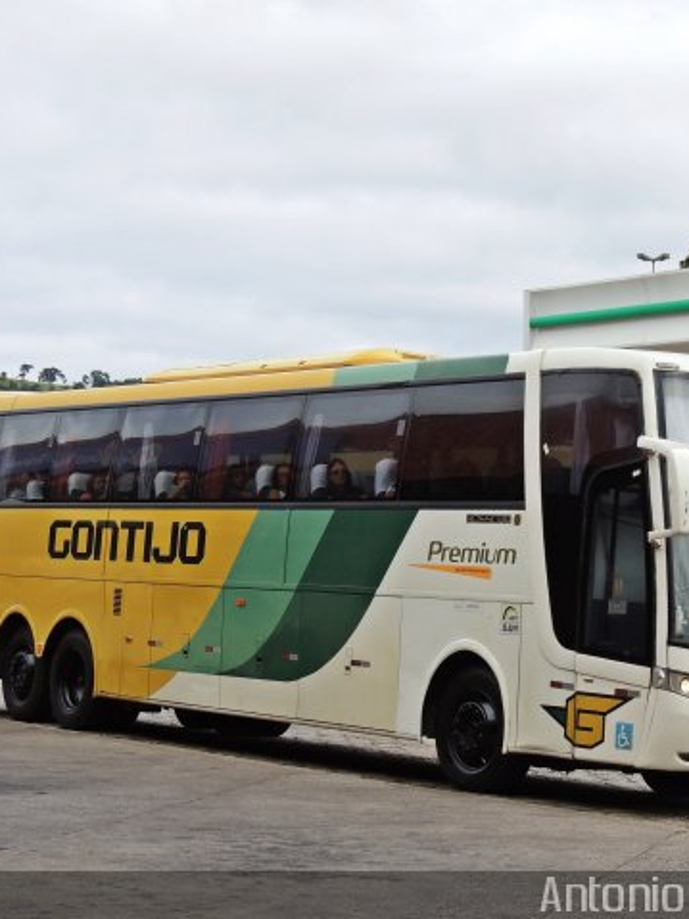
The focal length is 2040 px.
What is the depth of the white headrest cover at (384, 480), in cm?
1707.8
